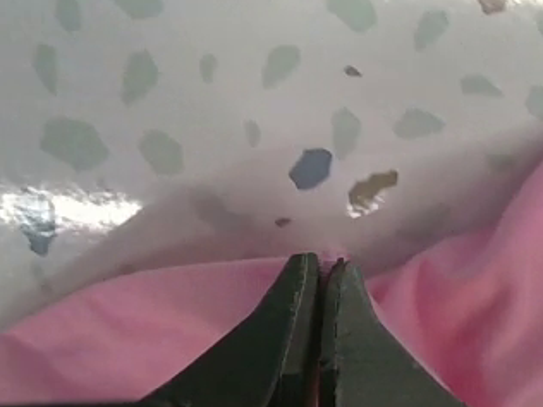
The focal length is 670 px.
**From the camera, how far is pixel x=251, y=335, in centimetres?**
~10.0 cm

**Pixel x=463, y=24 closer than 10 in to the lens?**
yep

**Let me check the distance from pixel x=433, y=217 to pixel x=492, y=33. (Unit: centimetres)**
~6.6 cm

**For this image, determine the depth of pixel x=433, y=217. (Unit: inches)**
~9.1 in

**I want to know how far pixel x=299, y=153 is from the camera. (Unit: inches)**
~8.7 in

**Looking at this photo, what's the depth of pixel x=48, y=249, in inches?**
~8.9 in

